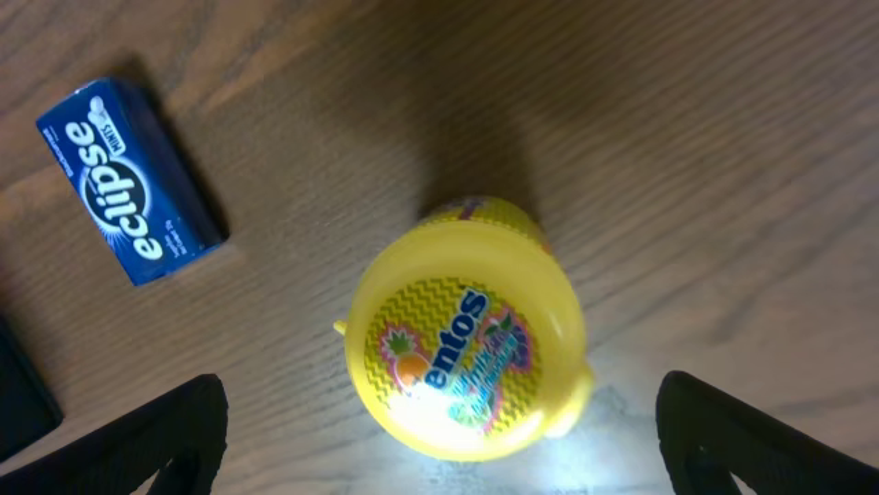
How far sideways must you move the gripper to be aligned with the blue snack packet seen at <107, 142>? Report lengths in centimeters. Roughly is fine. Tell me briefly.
13 cm left, approximately.
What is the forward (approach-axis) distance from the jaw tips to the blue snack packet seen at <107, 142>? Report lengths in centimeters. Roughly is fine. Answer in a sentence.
That'd be 10 cm.
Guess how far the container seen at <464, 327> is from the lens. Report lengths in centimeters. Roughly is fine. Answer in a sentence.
I'd estimate 9 cm.
